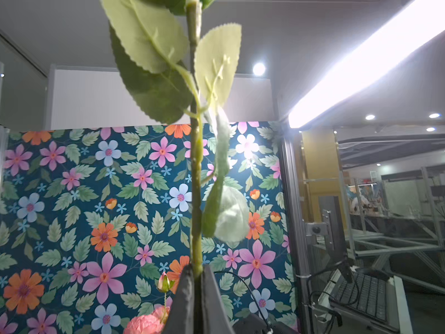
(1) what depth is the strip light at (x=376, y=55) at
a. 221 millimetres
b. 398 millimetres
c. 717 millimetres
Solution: b. 398 millimetres
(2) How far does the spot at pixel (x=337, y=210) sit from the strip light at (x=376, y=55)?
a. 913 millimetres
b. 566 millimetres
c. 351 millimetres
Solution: c. 351 millimetres
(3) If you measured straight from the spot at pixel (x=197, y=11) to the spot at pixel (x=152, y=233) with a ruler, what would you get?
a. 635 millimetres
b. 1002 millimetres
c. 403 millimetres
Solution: a. 635 millimetres
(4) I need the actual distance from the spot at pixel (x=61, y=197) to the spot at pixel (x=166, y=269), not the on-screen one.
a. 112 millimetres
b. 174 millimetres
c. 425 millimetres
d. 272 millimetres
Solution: c. 425 millimetres
